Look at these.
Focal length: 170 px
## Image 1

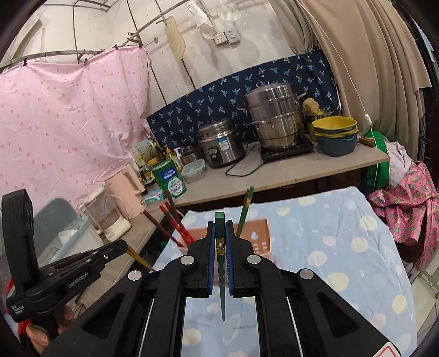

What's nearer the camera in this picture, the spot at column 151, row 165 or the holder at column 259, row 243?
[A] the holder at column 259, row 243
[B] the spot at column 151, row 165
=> A
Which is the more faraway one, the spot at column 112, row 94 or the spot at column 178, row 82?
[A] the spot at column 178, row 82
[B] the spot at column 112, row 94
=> A
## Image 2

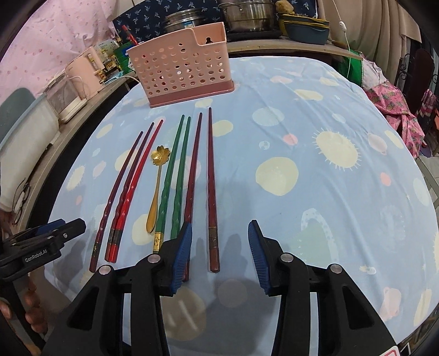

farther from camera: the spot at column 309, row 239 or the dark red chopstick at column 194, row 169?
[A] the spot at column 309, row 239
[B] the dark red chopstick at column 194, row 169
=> B
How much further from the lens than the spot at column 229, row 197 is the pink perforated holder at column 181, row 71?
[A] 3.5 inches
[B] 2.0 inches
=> A
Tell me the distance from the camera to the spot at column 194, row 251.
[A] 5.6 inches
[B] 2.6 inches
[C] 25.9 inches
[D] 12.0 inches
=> A
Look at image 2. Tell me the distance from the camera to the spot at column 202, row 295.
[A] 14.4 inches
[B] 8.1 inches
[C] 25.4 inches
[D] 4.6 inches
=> D
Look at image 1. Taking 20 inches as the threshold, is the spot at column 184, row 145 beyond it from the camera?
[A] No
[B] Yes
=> B
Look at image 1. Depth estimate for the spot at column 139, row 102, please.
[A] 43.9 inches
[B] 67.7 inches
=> A
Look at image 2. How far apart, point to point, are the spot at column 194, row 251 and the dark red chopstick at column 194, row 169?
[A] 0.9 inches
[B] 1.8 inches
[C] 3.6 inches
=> C
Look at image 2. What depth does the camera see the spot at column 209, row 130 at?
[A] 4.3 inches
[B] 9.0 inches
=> B
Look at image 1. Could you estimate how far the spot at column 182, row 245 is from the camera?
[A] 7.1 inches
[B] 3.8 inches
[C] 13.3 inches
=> C
